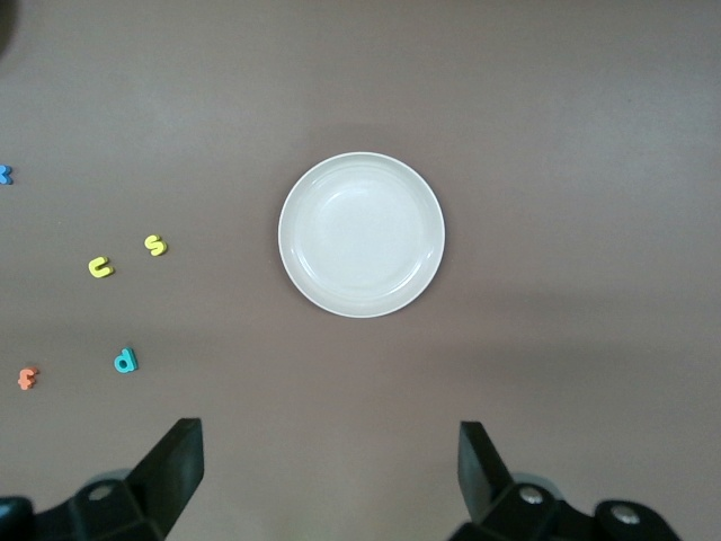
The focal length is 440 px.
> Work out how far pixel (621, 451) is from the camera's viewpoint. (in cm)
59.0
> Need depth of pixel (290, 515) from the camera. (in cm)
61.9
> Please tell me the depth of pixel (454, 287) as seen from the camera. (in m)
0.554
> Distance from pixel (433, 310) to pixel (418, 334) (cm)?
3.7
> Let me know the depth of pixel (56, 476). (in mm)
614
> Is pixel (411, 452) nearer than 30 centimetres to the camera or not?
no
